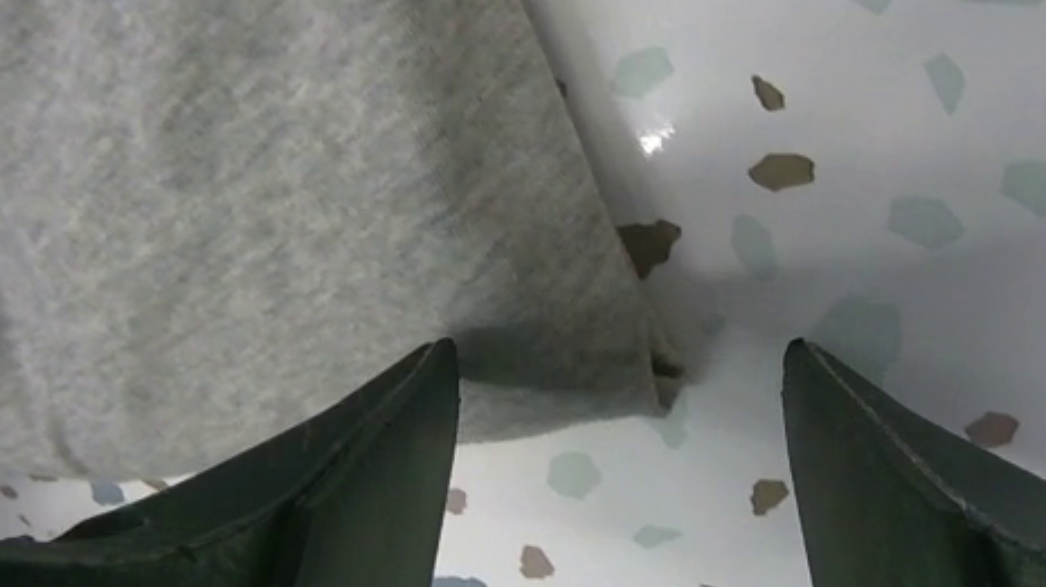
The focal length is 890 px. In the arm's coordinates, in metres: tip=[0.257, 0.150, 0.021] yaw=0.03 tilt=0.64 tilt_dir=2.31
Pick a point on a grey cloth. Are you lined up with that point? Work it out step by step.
Grey cloth: pixel (232, 133)
Going straight down, the gripper lands at: (623, 360)
Offset right in the image ≈ -0.061 m
Offset up in the image ≈ 0.038 m
Image right, in the arm's axes = (cos(yaw), sin(yaw)) = (cos(0.03), sin(0.03)) = (1.000, 0.030)
Image up, in the arm's axes = (-sin(yaw), cos(yaw)) = (-0.030, 1.000)
Move = offset right × image right + offset up × image up = -0.061 × (1.000, 0.030) + 0.038 × (-0.030, 1.000) = (-0.062, 0.036) m
Goal = tip + move = (0.257, 0.150) + (-0.062, 0.036) = (0.195, 0.186) m
Distance to move = √((-0.062)² + 0.036²) = 0.072 m
Lined up (within 0.02 m)? 0.072 ≥ 0.02, so no
